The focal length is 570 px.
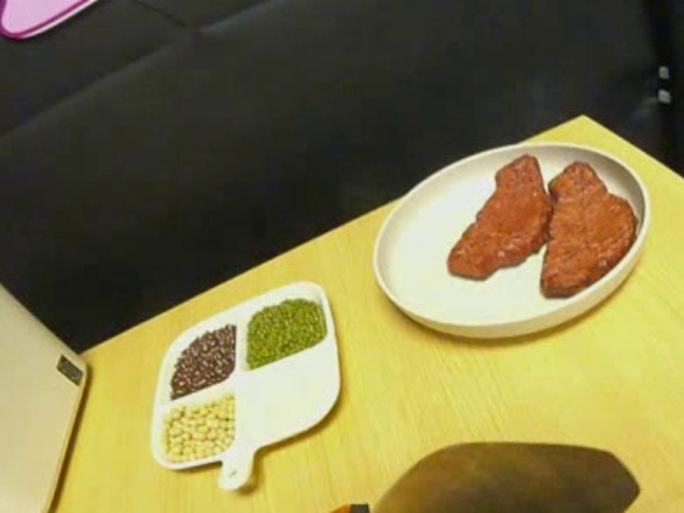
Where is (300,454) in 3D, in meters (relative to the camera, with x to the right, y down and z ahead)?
(-0.027, 0.137, 0.323)

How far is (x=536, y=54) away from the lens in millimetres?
601

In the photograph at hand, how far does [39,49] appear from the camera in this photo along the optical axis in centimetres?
46.2

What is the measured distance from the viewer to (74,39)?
46.8cm

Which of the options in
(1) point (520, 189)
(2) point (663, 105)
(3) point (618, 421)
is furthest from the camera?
(2) point (663, 105)

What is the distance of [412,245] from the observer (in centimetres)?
42.5

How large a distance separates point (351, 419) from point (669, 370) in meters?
0.187

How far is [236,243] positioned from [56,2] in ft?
1.187

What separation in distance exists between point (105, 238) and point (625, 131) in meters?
0.692

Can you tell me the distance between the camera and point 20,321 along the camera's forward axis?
44.1cm

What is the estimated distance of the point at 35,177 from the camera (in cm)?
52.5

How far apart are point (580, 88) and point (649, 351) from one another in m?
0.505

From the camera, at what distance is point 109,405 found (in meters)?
0.454

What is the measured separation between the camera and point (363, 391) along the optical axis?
1.123 ft

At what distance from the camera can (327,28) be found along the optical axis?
52.9 cm

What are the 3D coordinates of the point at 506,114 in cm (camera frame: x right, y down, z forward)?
(19.6, -19.5, 63.3)

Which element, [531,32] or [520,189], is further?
[531,32]

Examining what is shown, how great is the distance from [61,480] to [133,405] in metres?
0.104

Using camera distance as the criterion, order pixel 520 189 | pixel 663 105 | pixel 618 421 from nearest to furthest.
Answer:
pixel 618 421
pixel 520 189
pixel 663 105

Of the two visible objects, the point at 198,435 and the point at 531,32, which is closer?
the point at 198,435

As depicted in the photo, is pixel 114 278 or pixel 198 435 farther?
pixel 114 278

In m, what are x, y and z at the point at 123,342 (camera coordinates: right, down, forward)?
(-0.221, 0.097, 0.527)

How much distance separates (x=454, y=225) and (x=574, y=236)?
112 mm
